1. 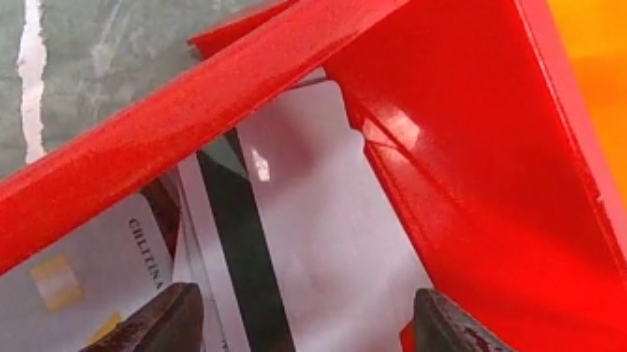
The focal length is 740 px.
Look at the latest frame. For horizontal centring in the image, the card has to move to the right.
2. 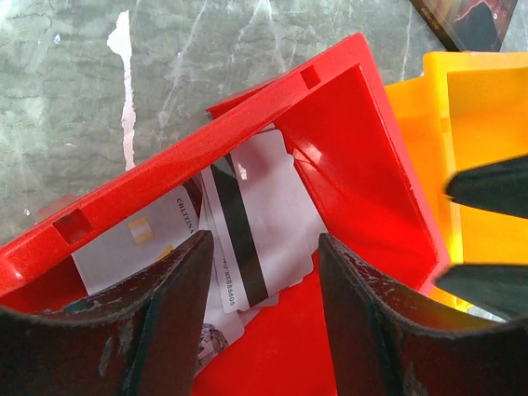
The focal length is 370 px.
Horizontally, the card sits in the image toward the left.
